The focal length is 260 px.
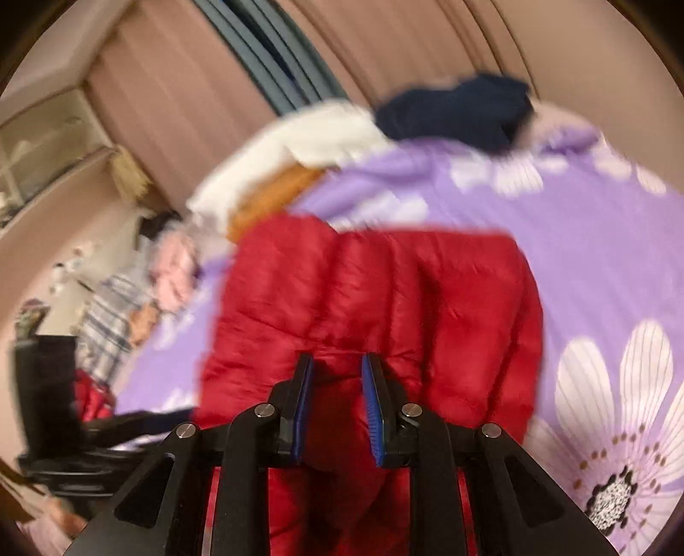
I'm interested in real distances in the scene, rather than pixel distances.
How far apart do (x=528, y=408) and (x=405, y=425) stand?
0.329 feet

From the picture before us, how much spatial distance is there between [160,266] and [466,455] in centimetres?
93.0

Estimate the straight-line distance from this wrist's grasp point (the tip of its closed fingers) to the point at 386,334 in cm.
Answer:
2.7

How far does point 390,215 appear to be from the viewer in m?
0.45

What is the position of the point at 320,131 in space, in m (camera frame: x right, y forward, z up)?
(-0.048, 0.538, 0.381)

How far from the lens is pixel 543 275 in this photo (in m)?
0.20

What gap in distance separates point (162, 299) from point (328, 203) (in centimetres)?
62.9

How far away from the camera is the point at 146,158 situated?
122.6 cm

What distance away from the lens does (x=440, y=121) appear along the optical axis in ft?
1.25

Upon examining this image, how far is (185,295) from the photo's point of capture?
0.72 m

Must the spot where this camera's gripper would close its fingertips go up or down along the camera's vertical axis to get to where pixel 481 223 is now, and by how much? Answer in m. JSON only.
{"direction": "up", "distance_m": 0.129}

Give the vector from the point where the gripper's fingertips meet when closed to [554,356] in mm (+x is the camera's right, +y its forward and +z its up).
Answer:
(165, 23, -13)

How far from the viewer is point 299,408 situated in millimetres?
83

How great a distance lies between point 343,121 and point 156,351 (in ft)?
2.67

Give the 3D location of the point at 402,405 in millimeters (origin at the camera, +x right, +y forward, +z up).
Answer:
(21, 82, -38)

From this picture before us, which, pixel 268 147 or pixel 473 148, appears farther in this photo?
pixel 268 147

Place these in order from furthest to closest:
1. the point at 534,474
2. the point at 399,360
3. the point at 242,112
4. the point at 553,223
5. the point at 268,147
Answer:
the point at 242,112 → the point at 268,147 → the point at 553,223 → the point at 399,360 → the point at 534,474

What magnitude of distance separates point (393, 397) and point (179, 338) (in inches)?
26.45

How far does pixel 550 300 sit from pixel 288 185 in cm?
54.1

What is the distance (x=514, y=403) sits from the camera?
0.12 m

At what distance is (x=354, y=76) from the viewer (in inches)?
35.99

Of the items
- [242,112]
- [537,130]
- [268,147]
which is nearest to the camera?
[537,130]

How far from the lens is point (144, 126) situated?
3.484 ft

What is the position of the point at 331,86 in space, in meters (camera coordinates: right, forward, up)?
(-0.044, 0.960, 0.970)

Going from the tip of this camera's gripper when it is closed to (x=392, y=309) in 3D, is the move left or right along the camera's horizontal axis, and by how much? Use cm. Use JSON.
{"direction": "right", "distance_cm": 2.6}

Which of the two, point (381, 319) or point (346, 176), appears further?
point (346, 176)

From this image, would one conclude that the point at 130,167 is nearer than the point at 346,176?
No
